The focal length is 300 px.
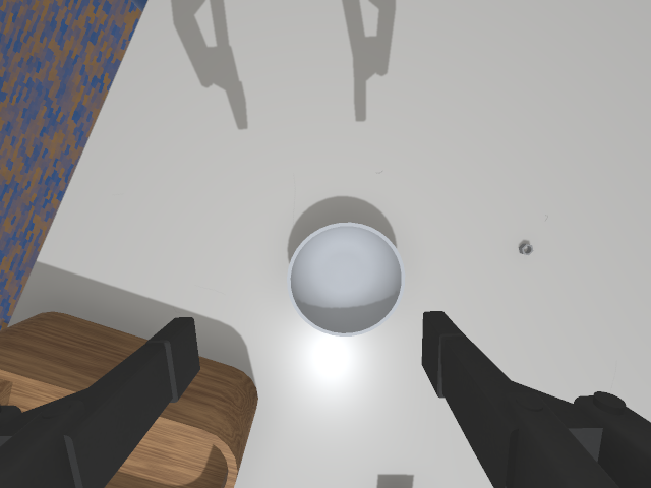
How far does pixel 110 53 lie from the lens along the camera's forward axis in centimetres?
102.9

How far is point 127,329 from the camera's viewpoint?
0.917ft

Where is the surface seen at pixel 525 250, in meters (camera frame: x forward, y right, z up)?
(0.276, 0.184, -0.006)

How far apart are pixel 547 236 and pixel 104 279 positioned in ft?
1.33

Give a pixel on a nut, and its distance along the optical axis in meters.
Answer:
(528, 251), 0.274 meters

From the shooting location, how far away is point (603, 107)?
0.26 meters

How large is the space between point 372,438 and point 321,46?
36.8 centimetres

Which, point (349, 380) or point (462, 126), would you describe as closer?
point (462, 126)

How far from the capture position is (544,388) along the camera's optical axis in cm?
30.1

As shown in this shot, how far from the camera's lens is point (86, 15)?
3.307 ft

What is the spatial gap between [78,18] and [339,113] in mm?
1305

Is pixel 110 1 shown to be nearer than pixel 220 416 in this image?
No

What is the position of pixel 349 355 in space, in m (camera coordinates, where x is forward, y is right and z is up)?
(0.290, 0.023, -0.108)

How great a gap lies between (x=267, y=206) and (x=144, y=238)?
0.11 m

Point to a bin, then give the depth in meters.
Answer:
[164, 452], 0.299 meters

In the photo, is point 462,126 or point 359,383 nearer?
point 462,126

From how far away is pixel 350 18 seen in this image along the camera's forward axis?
0.24 meters

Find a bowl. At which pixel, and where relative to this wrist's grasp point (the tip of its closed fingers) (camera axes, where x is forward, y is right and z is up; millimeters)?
[346, 279], offset (165, 25, 3)

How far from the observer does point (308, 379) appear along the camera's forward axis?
0.961ft

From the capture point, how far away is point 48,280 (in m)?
0.27
